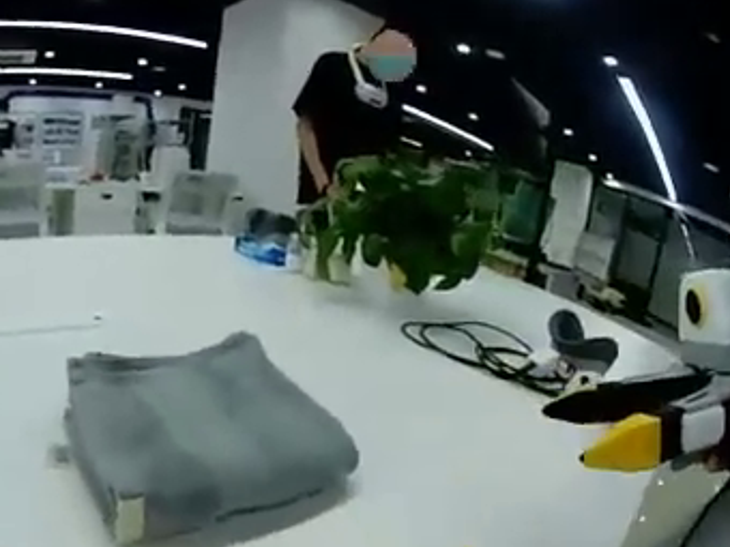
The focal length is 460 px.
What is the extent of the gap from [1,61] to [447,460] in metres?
7.101

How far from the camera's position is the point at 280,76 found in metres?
3.490

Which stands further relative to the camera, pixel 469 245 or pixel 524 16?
pixel 524 16

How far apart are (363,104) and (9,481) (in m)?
1.761

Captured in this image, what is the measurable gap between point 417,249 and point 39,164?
2.607m

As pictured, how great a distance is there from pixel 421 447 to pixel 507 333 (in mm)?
570

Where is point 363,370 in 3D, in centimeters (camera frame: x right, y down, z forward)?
(0.0, 11.8, 55.8)

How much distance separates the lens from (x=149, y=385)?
31.6 centimetres

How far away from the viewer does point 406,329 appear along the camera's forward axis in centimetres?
77.1

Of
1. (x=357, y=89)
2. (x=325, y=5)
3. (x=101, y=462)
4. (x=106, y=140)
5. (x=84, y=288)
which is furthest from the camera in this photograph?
(x=325, y=5)

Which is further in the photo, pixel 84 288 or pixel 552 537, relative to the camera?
pixel 84 288

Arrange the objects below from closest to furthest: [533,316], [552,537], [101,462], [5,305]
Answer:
1. [101,462]
2. [552,537]
3. [5,305]
4. [533,316]

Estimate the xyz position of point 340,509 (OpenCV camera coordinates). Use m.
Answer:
(-0.011, 0.166, 0.295)

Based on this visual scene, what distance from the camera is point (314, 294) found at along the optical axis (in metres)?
0.841

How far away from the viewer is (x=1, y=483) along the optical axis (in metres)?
0.204

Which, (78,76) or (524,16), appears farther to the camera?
(78,76)

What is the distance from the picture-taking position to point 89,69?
5.217 metres

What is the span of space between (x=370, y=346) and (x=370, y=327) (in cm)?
8.8

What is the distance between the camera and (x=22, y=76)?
183.84 inches

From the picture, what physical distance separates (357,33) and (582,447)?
4077 millimetres

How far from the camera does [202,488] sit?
229 millimetres

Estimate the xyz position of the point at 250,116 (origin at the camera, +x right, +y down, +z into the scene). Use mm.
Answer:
(-921, -1398, 3764)

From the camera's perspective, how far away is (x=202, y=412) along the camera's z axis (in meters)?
0.306
